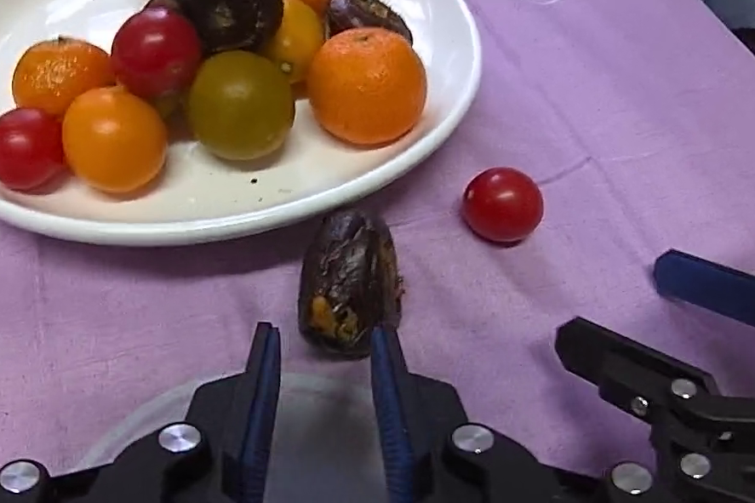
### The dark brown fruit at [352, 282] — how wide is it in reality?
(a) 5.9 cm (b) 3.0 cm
b

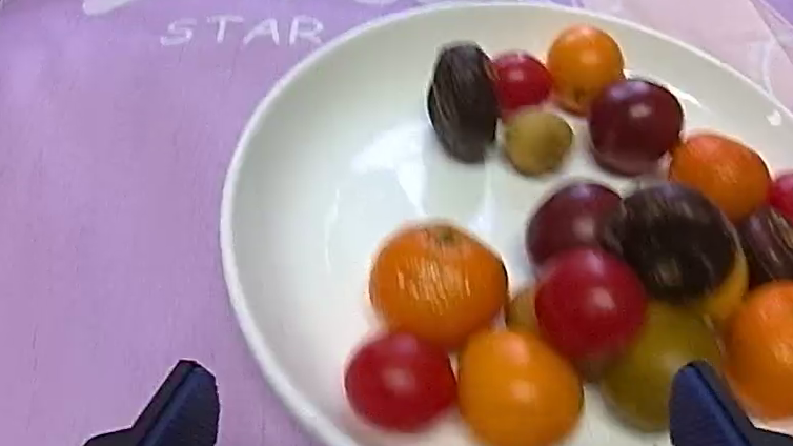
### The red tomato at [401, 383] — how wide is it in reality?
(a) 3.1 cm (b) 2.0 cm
a

